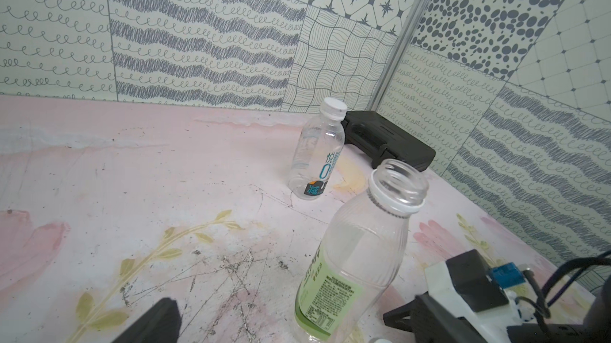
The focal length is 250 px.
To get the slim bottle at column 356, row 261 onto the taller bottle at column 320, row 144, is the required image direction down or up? Up.
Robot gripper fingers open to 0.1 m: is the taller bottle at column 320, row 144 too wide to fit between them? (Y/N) N.
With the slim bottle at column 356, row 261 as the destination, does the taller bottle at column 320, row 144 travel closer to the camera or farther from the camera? Closer.
